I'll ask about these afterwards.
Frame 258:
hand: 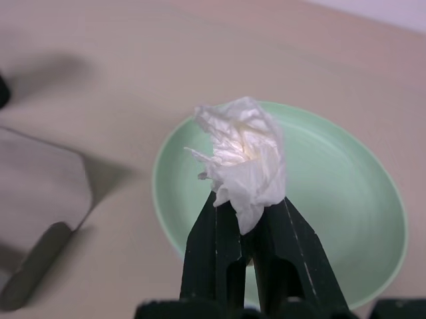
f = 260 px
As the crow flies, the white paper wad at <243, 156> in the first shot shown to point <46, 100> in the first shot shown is 26.4cm.
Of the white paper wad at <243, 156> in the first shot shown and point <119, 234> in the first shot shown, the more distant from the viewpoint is point <119, 234> in the first shot shown.
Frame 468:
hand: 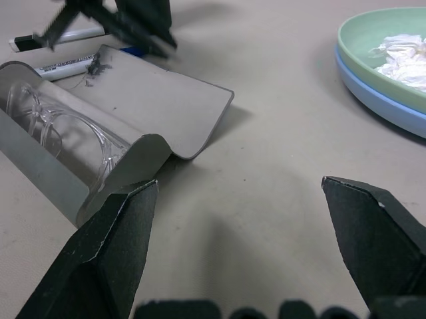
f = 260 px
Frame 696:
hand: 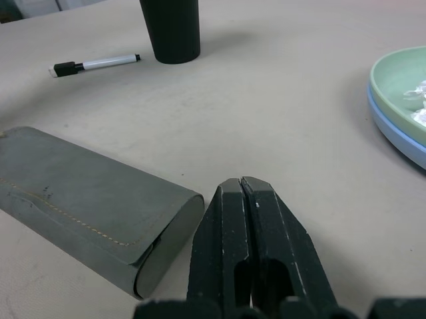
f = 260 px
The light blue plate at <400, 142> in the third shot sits 14.7cm from the camera.
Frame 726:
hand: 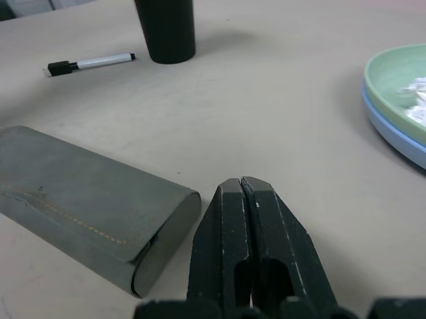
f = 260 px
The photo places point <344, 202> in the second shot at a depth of 8.3cm.
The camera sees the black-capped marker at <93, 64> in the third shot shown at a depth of 29.7cm.
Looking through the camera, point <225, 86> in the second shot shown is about 19.3cm away.
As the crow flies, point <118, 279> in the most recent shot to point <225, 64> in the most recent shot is 23.4cm.
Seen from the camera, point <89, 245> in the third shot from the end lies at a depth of 5.9cm.
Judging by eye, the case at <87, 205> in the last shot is 11.9cm from the camera.
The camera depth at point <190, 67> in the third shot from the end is 21.1cm.
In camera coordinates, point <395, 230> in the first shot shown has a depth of 19.1cm.
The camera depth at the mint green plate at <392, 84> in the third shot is 19.8cm.
